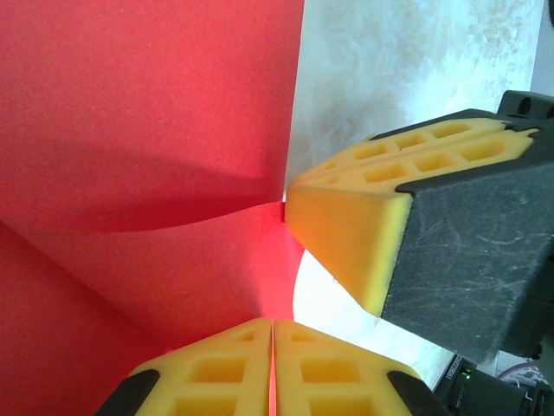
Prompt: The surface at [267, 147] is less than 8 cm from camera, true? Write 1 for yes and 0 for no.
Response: 0

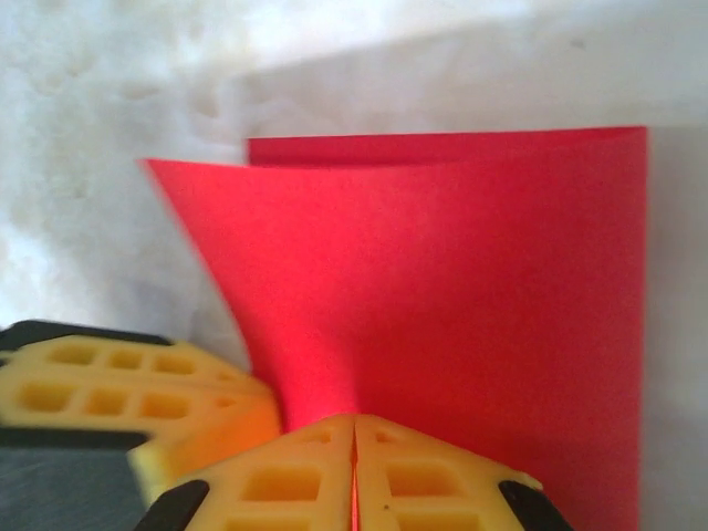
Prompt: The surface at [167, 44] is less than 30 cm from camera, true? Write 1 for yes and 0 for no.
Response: 1

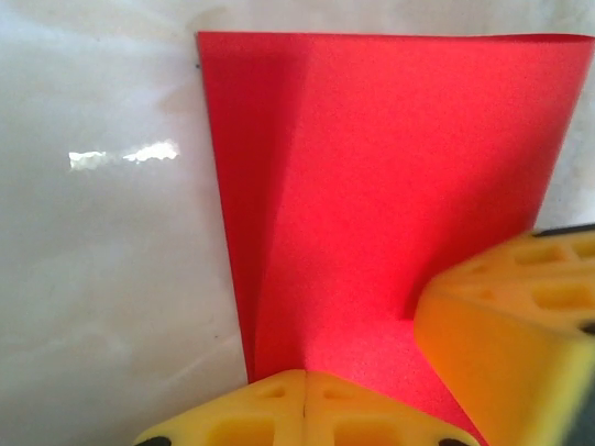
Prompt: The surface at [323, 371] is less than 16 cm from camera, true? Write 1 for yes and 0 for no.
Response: 1

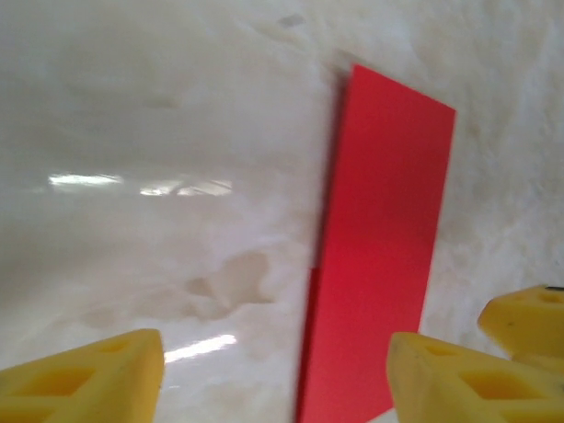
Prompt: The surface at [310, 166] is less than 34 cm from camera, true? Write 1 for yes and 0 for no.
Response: 1

